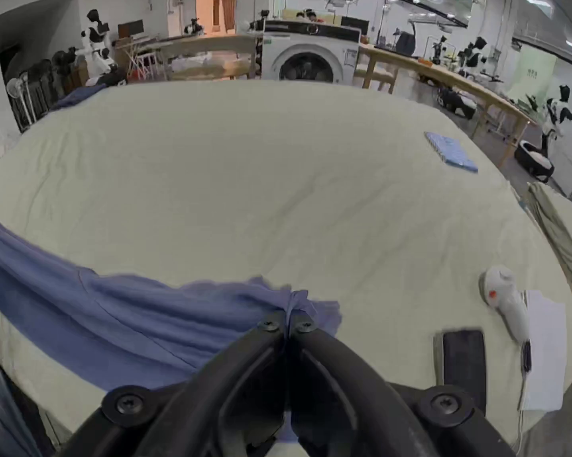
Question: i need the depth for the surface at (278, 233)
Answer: around 30.2 cm

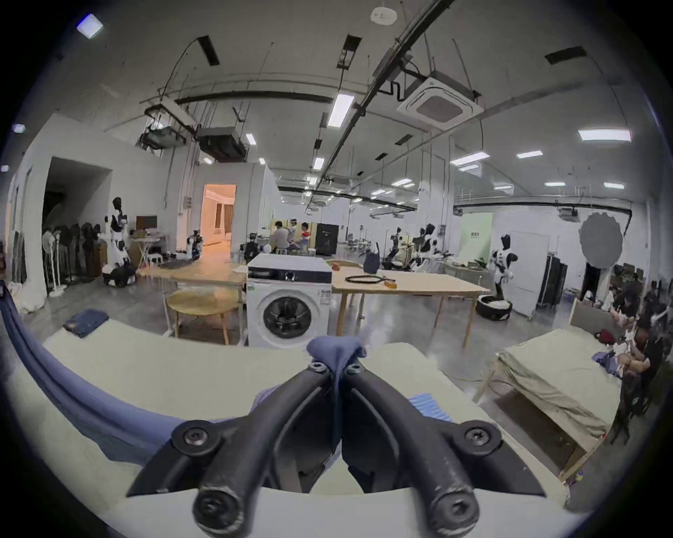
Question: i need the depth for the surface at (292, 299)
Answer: around 134.7 cm

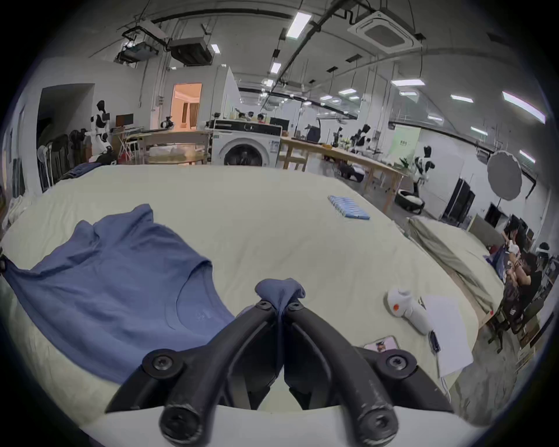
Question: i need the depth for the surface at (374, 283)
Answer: around 30.8 cm

